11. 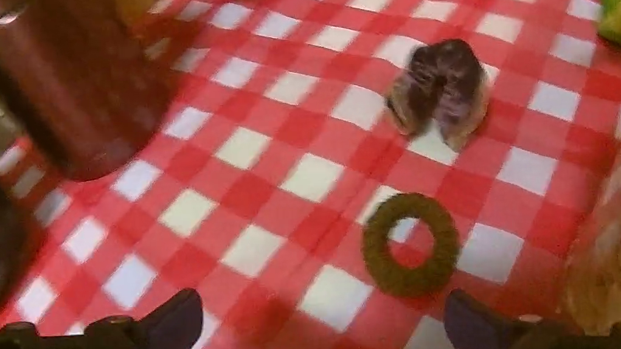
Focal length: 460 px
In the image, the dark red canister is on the left.
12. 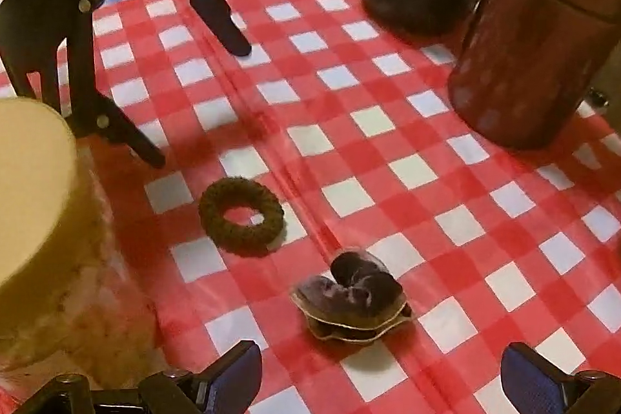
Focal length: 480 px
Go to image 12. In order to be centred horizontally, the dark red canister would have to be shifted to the left.
